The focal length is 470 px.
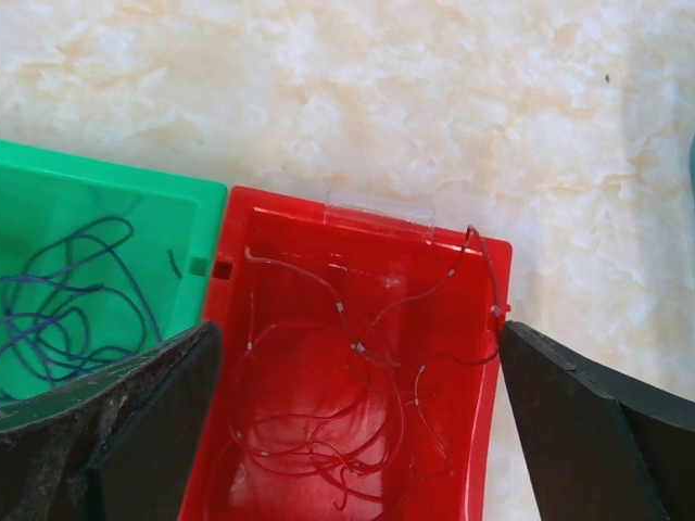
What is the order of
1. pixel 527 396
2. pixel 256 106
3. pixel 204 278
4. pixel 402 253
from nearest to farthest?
1. pixel 527 396
2. pixel 204 278
3. pixel 402 253
4. pixel 256 106

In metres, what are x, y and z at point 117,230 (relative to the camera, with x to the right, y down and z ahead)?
(-0.122, -0.016, 0.258)

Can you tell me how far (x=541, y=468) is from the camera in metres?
0.112

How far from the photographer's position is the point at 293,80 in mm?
284

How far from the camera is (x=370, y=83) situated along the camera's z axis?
0.287m

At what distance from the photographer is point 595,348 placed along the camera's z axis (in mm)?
270

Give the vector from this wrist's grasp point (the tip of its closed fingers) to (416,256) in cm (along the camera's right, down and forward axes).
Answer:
(2.6, -2.3, 5.8)

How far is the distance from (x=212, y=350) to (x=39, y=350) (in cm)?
15.6

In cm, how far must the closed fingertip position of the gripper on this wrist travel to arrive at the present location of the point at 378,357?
11.6

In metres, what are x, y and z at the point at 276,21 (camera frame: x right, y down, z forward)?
(-0.043, -0.146, 0.289)

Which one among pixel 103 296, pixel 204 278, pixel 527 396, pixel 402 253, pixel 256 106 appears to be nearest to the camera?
pixel 527 396

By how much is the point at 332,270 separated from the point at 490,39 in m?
0.183

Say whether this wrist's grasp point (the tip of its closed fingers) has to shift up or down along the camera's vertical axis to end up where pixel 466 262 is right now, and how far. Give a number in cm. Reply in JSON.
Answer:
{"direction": "up", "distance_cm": 2.1}

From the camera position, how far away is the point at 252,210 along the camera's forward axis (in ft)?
0.621

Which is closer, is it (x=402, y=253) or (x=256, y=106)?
(x=402, y=253)

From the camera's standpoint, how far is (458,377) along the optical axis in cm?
20.1

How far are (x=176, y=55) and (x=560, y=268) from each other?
261 millimetres

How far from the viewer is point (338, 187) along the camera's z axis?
0.275m

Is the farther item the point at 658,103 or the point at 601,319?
the point at 658,103

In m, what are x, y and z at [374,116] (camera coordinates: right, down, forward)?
(0.016, -0.087, 0.284)

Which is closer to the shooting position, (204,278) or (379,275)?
(204,278)

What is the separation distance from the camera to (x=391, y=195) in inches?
10.87

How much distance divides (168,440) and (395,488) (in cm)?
17.1

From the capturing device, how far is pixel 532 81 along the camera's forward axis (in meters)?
0.295

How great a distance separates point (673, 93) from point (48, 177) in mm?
364

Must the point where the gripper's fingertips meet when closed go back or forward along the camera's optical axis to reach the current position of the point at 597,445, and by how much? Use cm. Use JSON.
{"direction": "back", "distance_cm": 6.5}

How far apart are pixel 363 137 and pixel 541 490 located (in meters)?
0.216
